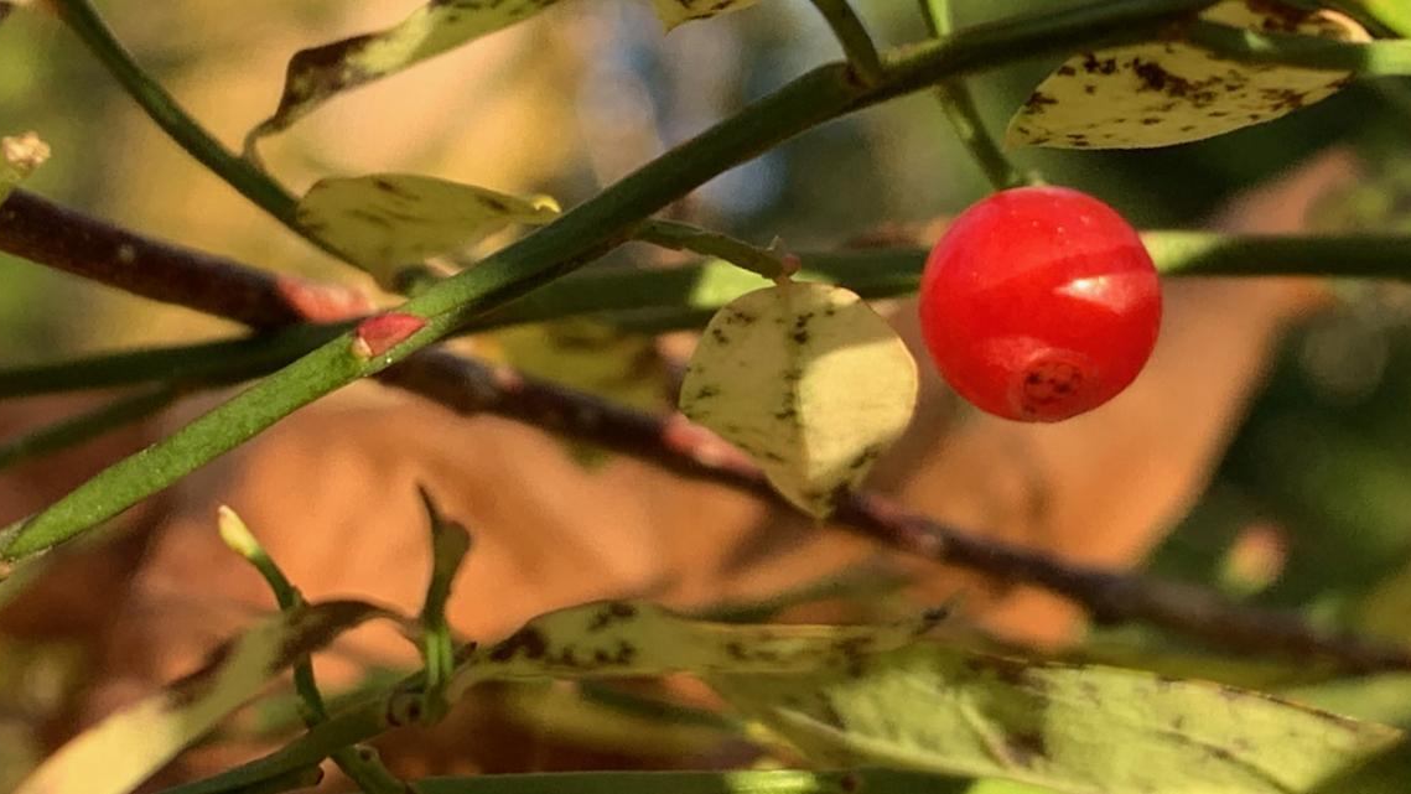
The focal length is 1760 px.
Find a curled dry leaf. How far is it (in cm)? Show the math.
Position in the image: (410, 217)
Opposite edges: (296, 218), (556, 212)
Size in the image = sqrt((556 - 296)^2 + (218 - 212)^2) = 260 px
Actual size ≈ 1.1 cm
Depth = focal length * actual size / size in the image = 1760 * 1.1 / 260 = 7.4 cm
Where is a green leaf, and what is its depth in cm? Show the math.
Position in the image: (672, 644)
Opposite edges: (461, 668), (940, 616)
Size in the image = sqrt((940 - 461)^2 + (668 - 616)^2) = 482 px
Actual size ≈ 1.9 cm
Depth = focal length * actual size / size in the image = 1760 * 1.9 / 482 = 6.9 cm
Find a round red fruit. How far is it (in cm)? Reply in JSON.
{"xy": [1039, 304], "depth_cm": 6.2}
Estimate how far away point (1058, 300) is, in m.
0.062
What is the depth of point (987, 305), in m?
0.062
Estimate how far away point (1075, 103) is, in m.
0.062
